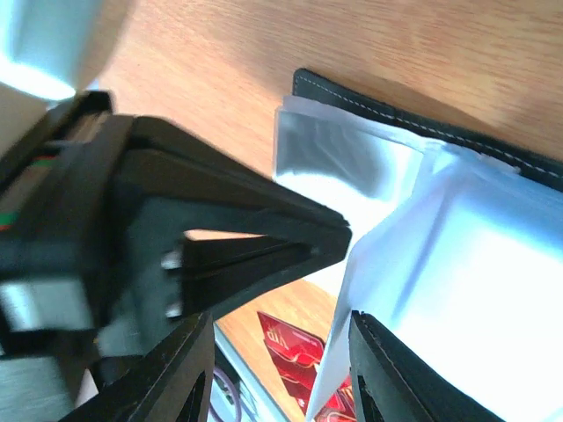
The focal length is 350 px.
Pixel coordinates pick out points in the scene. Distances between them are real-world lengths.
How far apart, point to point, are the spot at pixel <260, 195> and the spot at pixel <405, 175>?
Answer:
It comes to 5.6 centimeters.
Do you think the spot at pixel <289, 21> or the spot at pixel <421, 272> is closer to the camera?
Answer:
The spot at pixel <421, 272> is the nearer one.
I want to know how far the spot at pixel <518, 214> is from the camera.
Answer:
Close to 10.1 centimeters.
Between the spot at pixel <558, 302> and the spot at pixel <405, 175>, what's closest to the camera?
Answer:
The spot at pixel <558, 302> is the nearer one.
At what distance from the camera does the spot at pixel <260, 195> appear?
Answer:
It's about 10.6 centimeters away.
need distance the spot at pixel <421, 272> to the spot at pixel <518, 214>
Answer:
About 4.1 centimeters apart.
